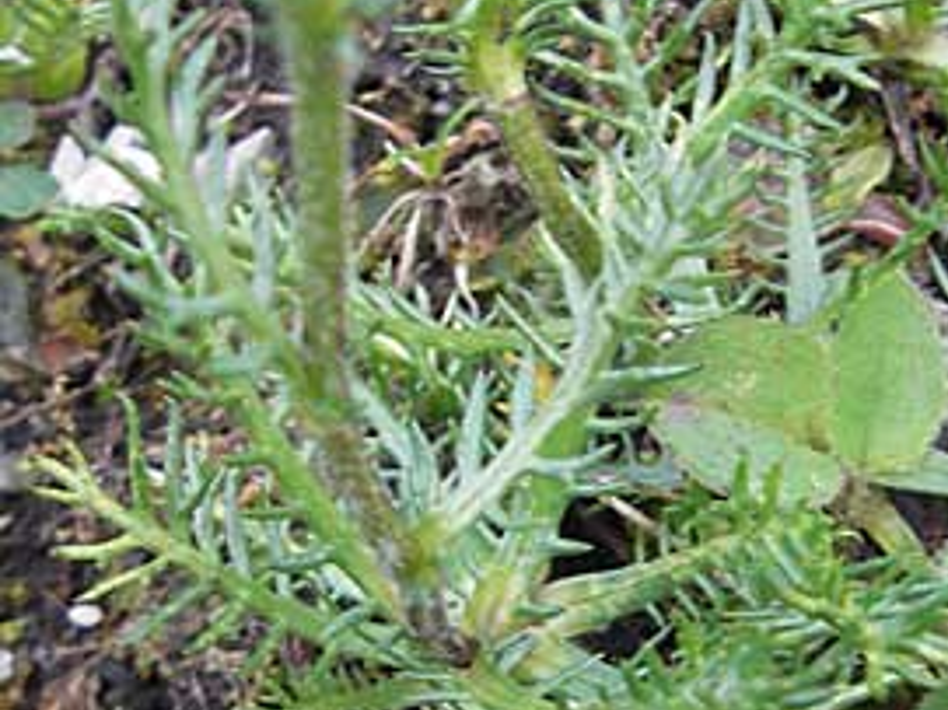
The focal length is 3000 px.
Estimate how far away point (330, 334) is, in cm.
22.6
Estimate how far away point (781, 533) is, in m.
0.257
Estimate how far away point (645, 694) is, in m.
0.251
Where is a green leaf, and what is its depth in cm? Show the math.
Pixel: (886, 379)
Edge pixels: (883, 473), (893, 274)
Size in pixels = sqrt((893 - 883)^2 + (473 - 274)^2) = 199 px
Physical size: about 1.9 cm
Depth = focal length * physical size / size in pixels = 3000 * 1.9 / 199 = 28.6 cm
